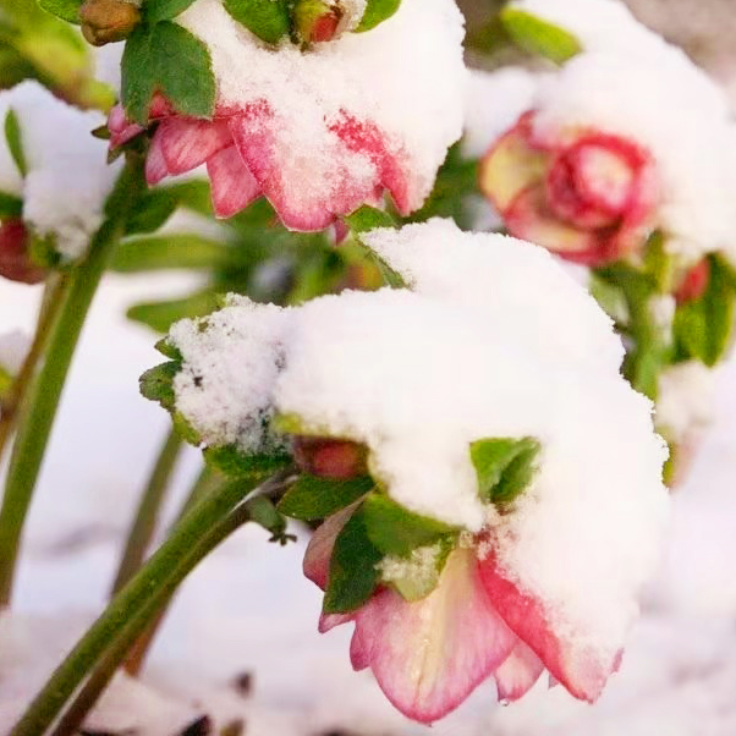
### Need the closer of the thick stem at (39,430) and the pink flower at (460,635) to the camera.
the pink flower

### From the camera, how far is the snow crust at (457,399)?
0.360 m

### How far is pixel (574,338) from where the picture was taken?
0.394 m

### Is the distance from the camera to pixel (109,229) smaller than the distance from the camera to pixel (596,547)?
no

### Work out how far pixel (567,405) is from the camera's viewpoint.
0.373 m

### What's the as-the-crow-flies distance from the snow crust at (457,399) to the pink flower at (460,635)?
0.048 m

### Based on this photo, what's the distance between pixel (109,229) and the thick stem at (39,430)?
0.055 m

